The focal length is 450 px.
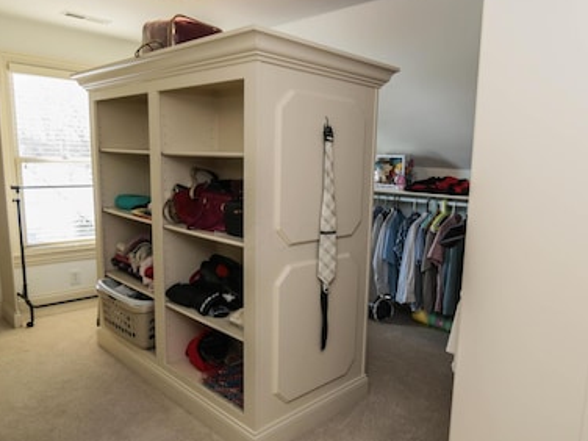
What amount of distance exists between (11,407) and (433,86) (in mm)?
3365

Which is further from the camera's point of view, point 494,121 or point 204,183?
point 204,183

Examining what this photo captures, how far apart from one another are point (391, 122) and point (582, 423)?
3.10m

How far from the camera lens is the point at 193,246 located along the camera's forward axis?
282cm

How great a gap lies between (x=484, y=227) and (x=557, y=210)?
0.22 m

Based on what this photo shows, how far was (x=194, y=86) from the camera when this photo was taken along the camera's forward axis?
7.77 feet

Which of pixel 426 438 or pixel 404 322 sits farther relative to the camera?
pixel 404 322

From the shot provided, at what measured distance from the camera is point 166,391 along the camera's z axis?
2745mm

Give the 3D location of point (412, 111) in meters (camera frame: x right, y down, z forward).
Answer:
(0.98, -0.89, 3.66)

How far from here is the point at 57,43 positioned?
3.96m

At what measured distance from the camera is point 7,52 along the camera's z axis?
3736 mm

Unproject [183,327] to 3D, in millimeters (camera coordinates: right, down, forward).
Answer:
(-662, 661, 2825)

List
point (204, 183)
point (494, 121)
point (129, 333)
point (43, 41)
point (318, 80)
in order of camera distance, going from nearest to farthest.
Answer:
1. point (494, 121)
2. point (318, 80)
3. point (204, 183)
4. point (129, 333)
5. point (43, 41)

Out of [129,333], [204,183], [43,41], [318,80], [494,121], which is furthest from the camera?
[43,41]

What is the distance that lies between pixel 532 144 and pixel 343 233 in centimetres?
125

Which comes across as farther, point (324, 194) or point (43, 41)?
point (43, 41)

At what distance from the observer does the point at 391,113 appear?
150 inches

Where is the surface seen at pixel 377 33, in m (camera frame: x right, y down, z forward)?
(0.59, -1.29, 3.12)

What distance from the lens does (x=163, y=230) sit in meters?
2.68

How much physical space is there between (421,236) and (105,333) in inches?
98.4

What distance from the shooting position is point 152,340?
9.95 feet

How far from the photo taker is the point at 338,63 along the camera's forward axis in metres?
2.12

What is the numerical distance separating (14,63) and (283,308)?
3.11 m
